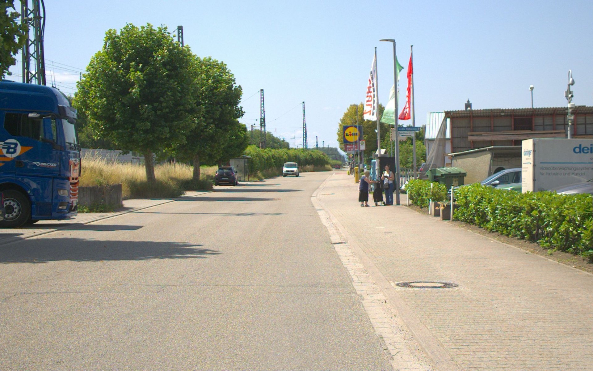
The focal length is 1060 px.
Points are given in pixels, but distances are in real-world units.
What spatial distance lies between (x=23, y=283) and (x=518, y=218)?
10.9 meters

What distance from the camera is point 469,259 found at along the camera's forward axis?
17197mm

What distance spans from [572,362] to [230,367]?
263 cm

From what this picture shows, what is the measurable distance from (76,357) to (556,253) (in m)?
11.3

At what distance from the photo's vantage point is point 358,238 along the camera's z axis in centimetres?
2259

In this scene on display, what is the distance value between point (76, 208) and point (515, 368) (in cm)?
2115

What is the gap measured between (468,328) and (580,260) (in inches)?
292

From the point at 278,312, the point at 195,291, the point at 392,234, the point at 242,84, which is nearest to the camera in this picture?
the point at 278,312

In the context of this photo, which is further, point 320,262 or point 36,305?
point 320,262

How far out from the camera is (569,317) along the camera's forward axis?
34.3 ft

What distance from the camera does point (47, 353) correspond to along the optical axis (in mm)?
8834

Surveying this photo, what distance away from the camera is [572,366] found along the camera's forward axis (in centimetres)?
805

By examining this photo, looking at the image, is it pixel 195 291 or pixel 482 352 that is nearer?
pixel 482 352

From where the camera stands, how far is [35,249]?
793 inches

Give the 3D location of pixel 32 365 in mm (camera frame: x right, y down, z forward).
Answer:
(-2019, 1411, 8169)

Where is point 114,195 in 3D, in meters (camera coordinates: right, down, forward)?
(-6.37, 0.50, 37.39)

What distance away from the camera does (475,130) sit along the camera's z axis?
7380 centimetres

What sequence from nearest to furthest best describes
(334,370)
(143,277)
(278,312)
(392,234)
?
(334,370) < (278,312) < (143,277) < (392,234)

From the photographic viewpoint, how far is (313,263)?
677 inches

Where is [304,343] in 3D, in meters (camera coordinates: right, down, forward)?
(0.09, 1.42, 9.40)

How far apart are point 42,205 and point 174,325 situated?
17.8 metres

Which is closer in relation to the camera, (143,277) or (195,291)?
(195,291)

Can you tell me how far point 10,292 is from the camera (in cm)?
1306
